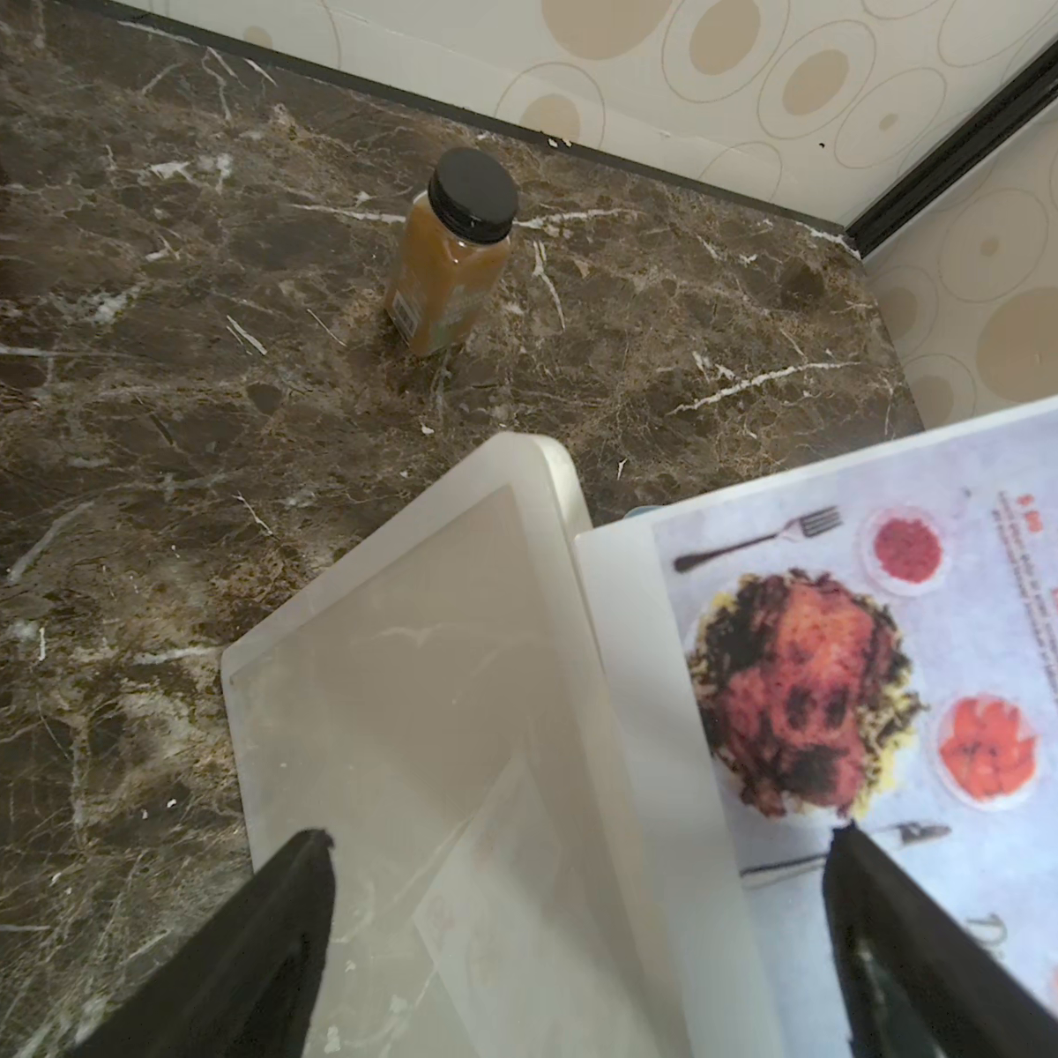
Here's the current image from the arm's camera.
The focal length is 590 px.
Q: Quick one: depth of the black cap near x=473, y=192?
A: Around 28.4 cm.
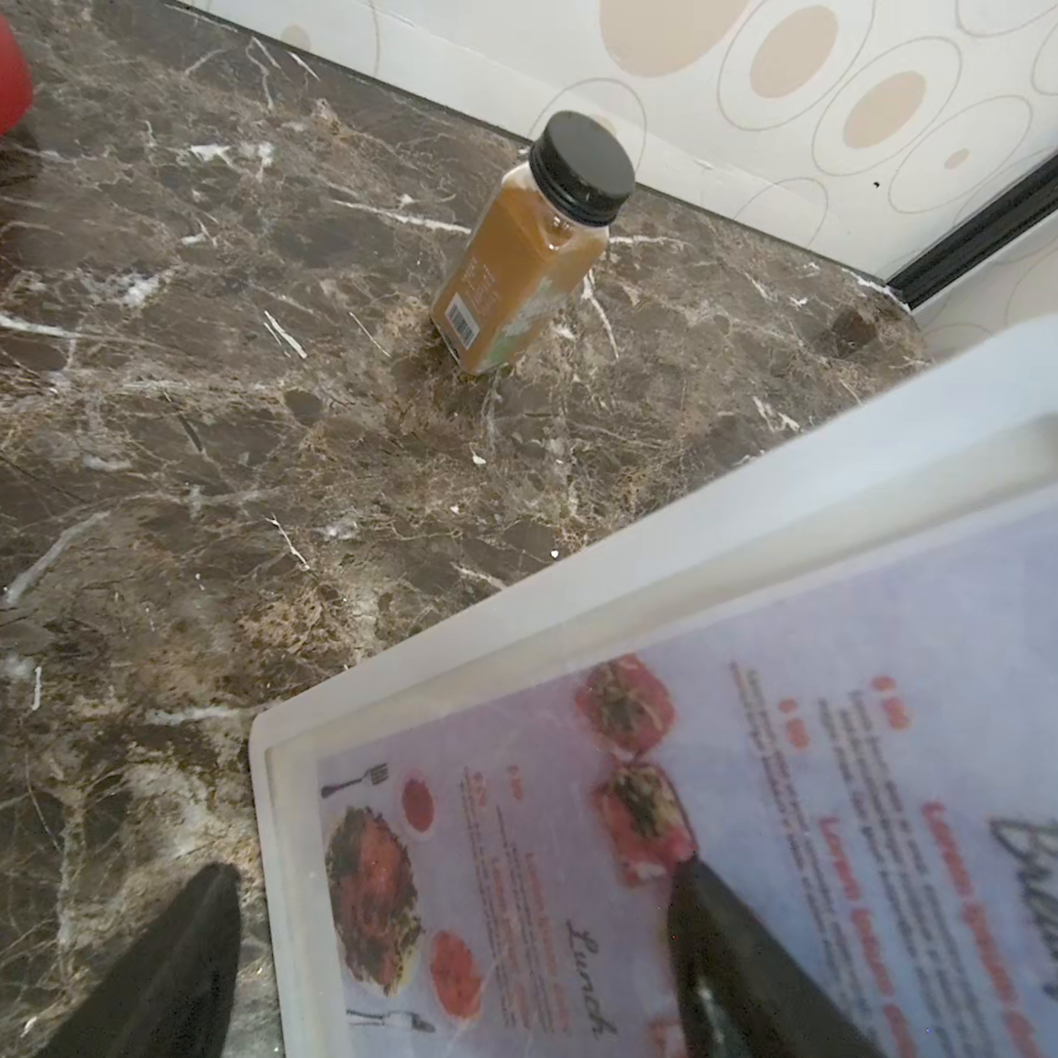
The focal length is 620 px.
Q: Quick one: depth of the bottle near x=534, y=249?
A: Around 25.6 cm.
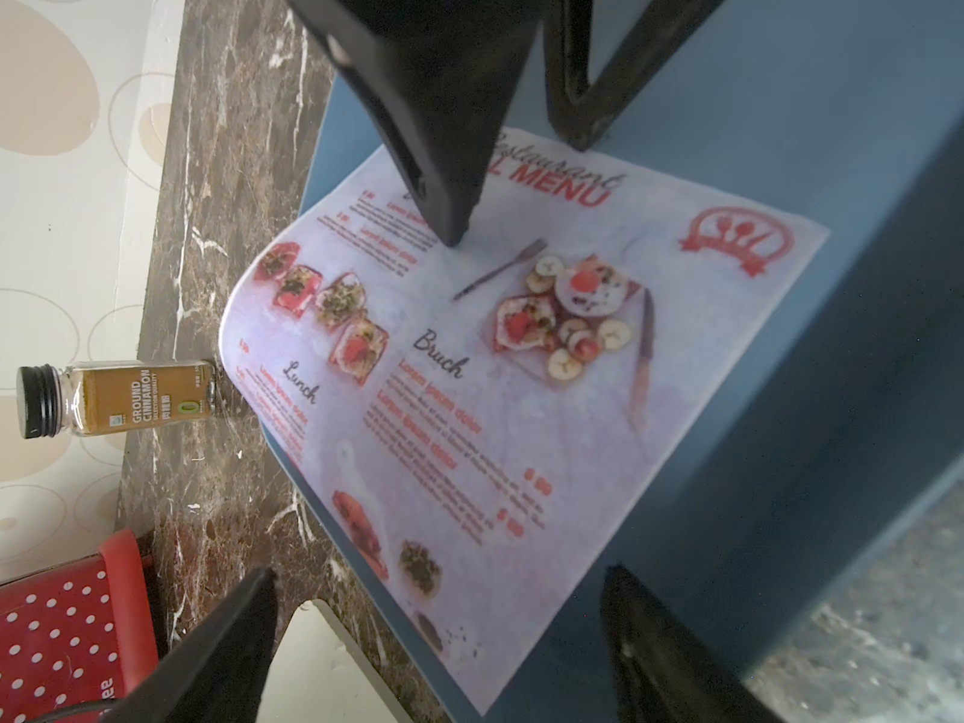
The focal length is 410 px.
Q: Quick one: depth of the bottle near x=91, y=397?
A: Around 25.7 cm.
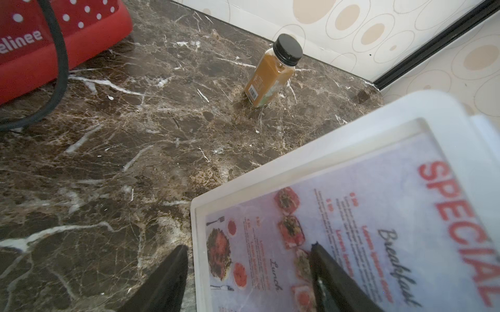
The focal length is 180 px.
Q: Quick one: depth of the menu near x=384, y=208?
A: Around 7.4 cm.
